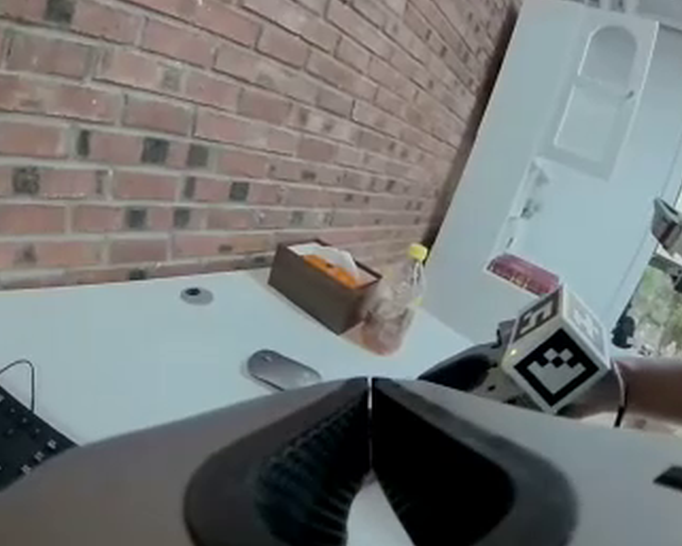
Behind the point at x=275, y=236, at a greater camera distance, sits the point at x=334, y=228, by 15 cm.
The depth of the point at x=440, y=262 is 137 cm.
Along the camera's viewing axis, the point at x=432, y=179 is 121 cm out.
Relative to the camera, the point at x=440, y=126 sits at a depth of 106 cm.
